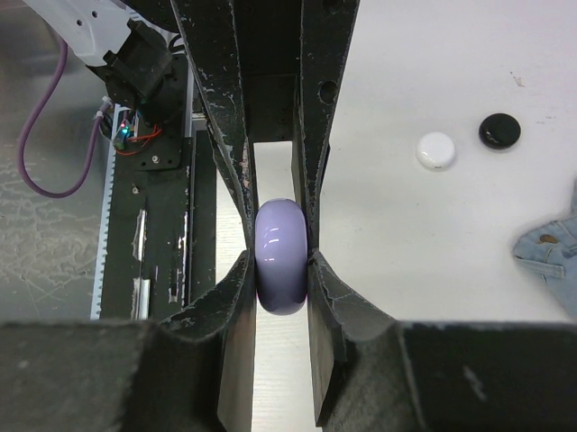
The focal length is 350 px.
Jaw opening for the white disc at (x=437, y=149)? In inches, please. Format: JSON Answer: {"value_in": 1.9}
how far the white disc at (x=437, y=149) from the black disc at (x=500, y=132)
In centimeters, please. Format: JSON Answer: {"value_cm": 8.3}
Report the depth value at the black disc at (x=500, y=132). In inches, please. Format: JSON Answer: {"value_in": 17.7}
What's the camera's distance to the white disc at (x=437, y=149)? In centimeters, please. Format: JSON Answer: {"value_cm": 45.4}
